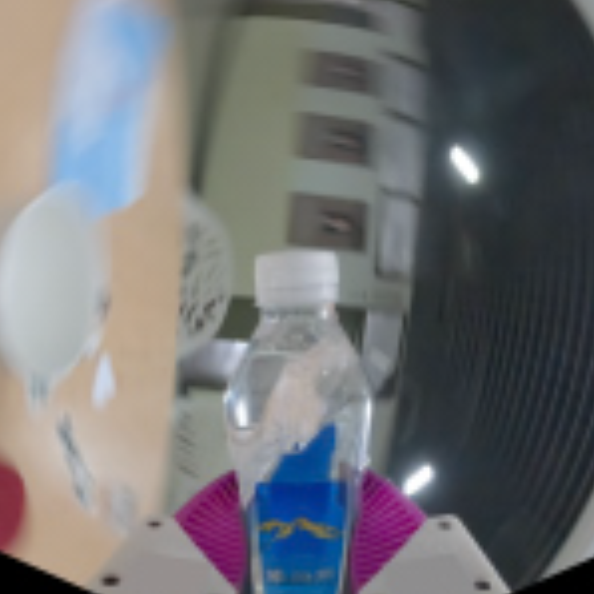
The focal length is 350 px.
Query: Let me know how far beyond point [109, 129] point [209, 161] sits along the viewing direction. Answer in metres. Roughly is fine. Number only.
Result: 3.6
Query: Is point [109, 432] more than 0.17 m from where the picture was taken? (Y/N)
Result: Y
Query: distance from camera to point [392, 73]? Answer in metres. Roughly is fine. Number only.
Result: 3.9
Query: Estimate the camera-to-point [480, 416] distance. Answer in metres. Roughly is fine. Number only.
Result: 2.3
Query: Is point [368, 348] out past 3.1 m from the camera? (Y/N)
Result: Y
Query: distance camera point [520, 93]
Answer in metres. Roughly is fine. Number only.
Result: 1.8
